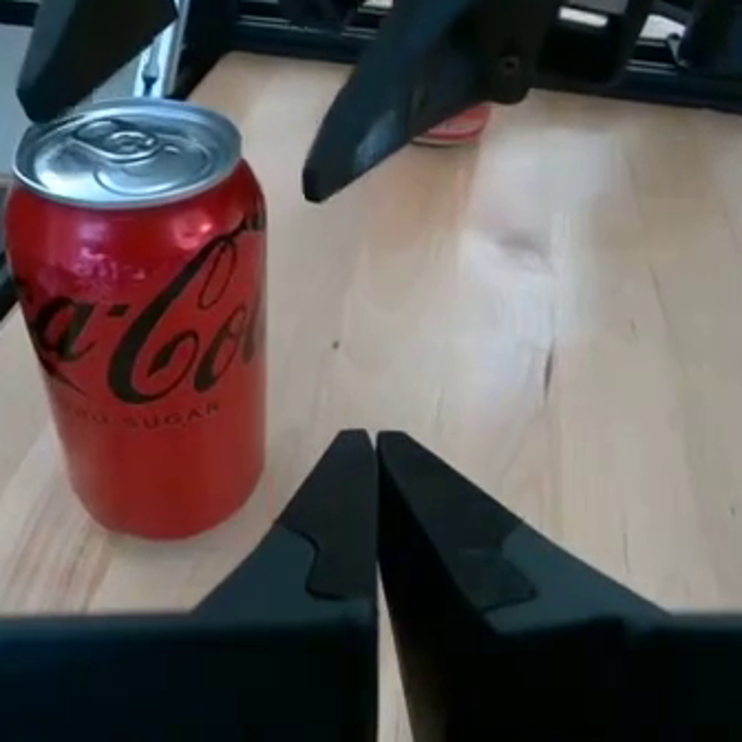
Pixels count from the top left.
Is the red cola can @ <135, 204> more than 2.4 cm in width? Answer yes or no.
Yes

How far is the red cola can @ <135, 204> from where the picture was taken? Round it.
15 cm, roughly.

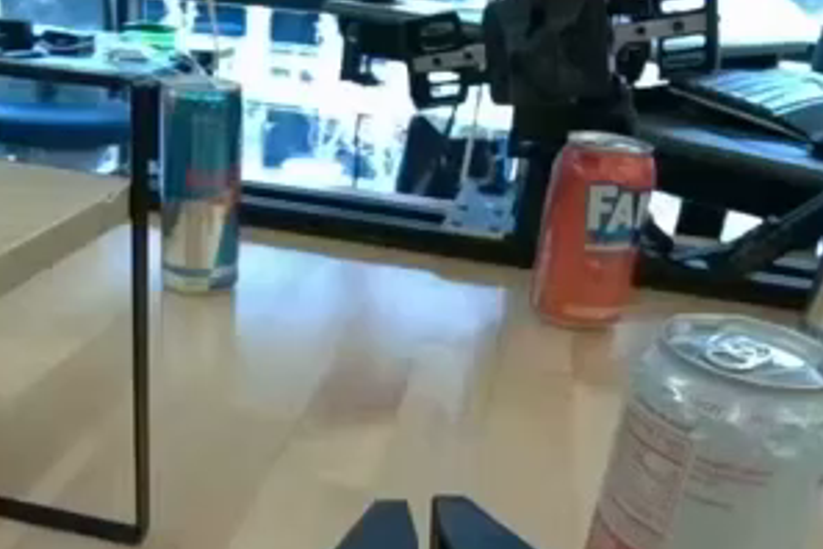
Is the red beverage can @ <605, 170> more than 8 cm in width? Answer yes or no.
No

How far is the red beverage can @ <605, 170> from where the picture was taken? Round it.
56 cm, roughly.

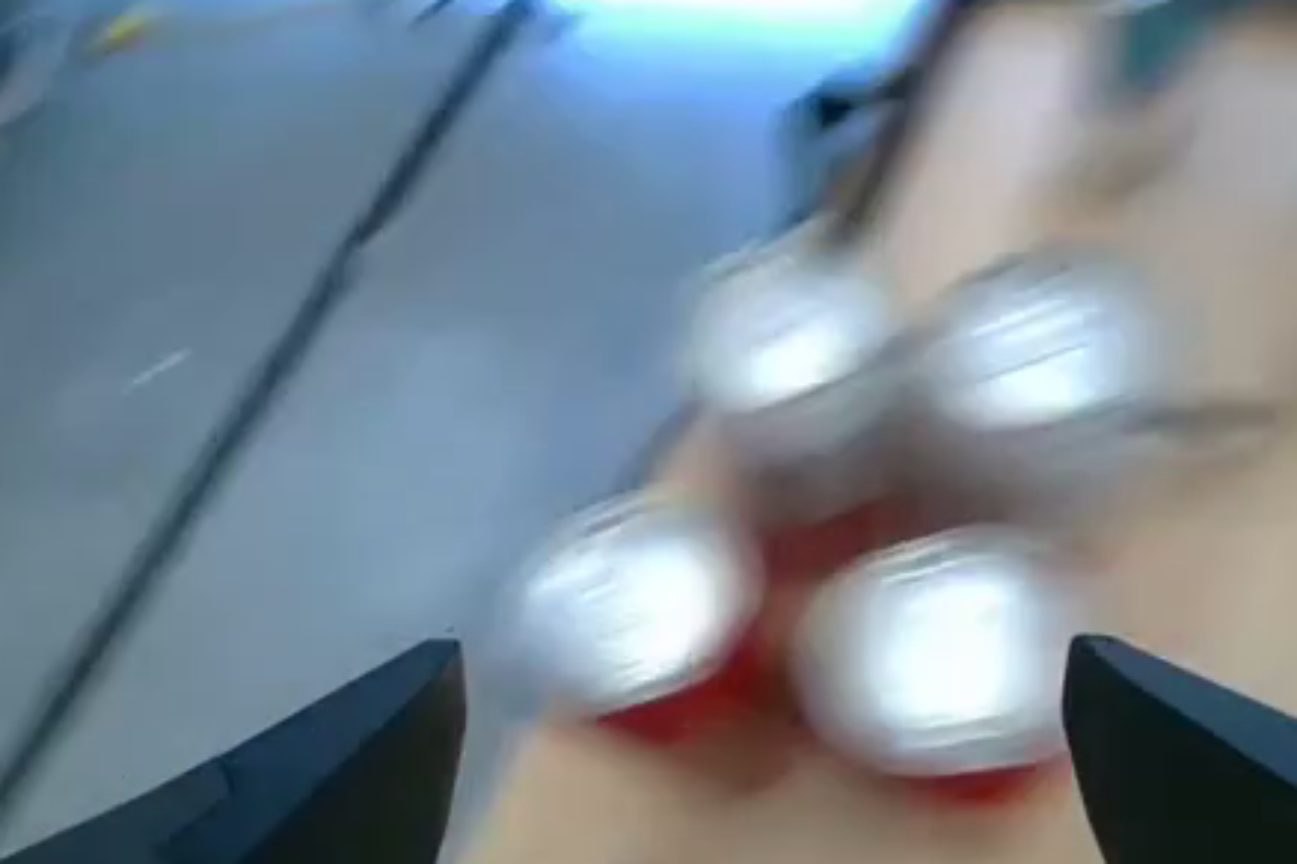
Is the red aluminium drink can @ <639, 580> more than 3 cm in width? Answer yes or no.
Yes

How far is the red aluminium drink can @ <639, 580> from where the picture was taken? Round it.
23 cm, roughly.

